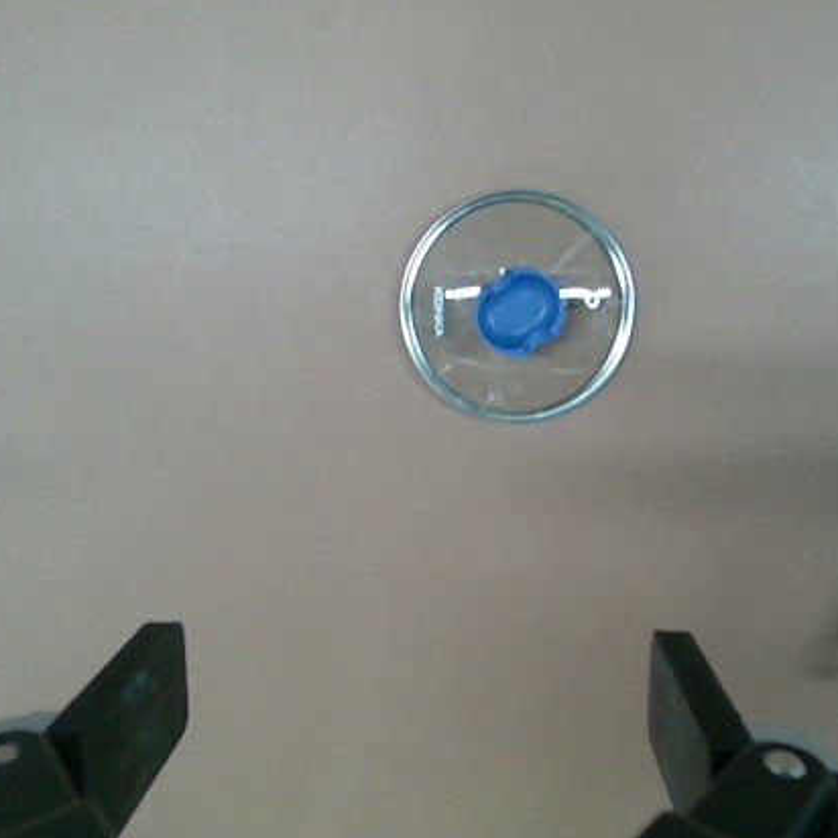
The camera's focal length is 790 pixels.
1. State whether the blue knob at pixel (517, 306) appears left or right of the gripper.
right
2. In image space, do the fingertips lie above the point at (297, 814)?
yes
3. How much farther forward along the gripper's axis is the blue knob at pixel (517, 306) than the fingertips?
approximately 38.4 cm
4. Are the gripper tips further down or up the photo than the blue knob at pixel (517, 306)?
down
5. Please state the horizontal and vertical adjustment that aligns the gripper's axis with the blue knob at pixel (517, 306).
right 4.3 cm and up 7.7 cm
